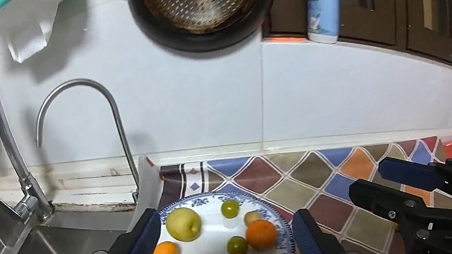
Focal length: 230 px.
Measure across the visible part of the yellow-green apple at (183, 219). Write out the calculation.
Physical size ~ 4.8 cm
Endpoints: (183, 207), (183, 242)
Apparent size = 242 - 207 = 35 px
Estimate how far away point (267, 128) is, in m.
0.411
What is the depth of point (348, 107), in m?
0.397
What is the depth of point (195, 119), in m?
0.393
